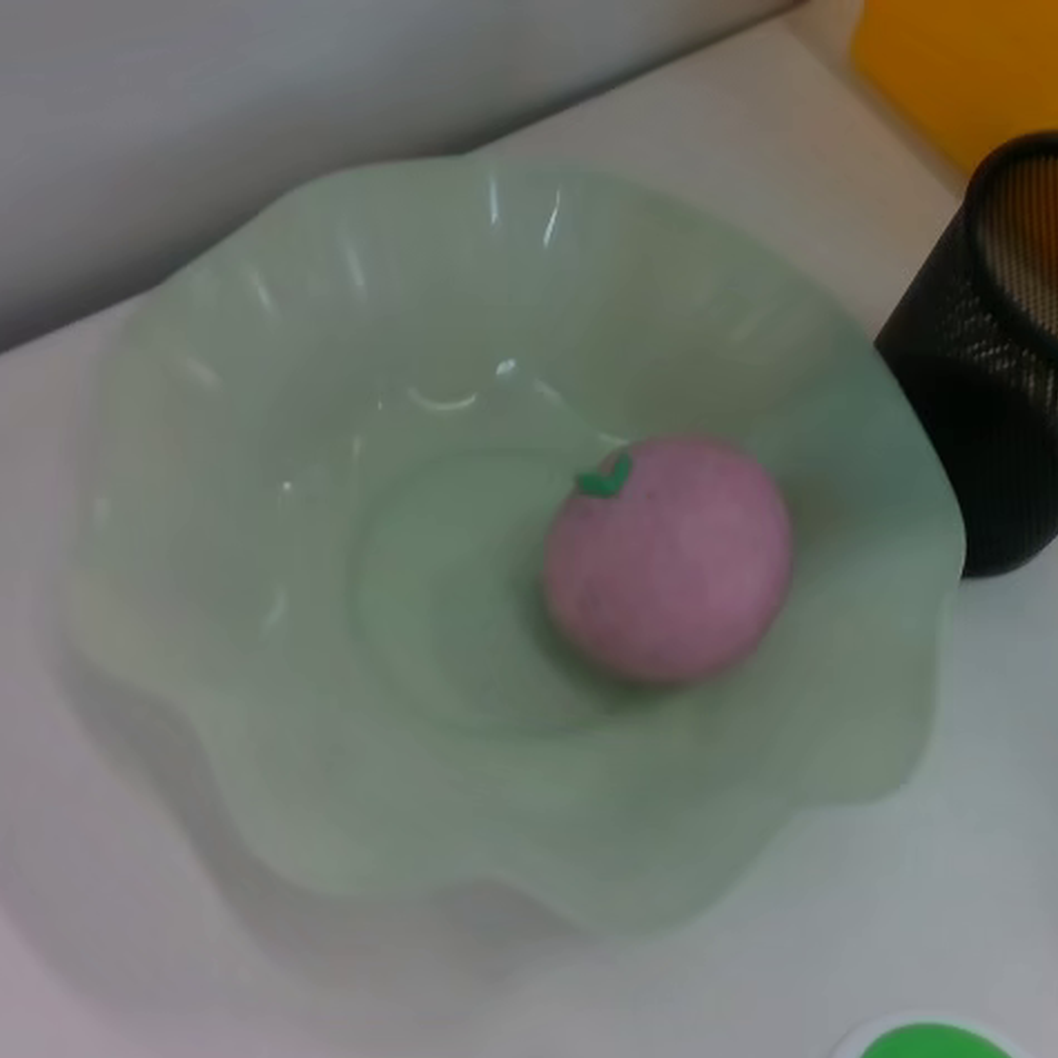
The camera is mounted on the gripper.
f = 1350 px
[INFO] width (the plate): 8 inches
